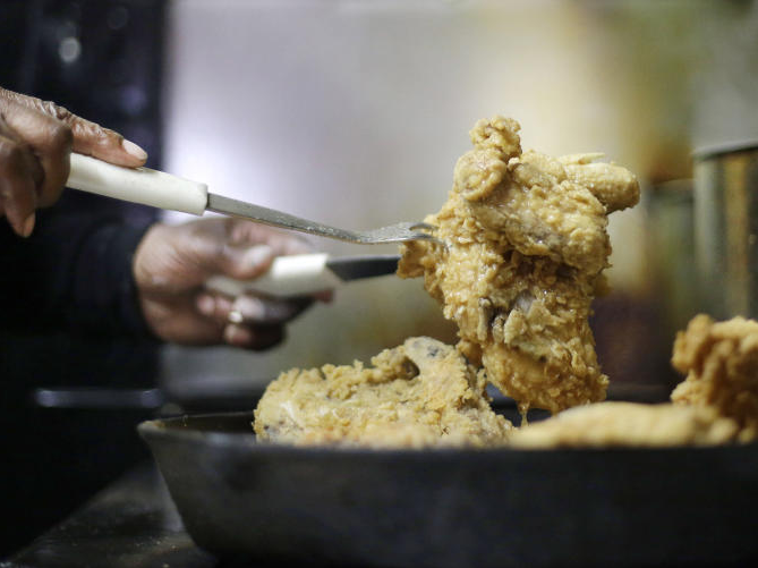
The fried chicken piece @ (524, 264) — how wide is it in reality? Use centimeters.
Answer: 10.6
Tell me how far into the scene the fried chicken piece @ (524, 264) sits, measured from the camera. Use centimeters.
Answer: 67.3
